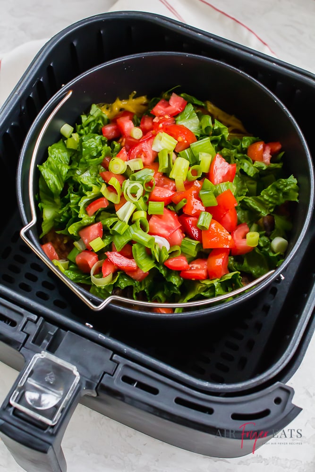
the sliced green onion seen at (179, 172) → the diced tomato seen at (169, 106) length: 0.058 meters.
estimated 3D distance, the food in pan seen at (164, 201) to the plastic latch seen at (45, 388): 0.145 meters.
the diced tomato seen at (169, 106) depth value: 0.463 meters.
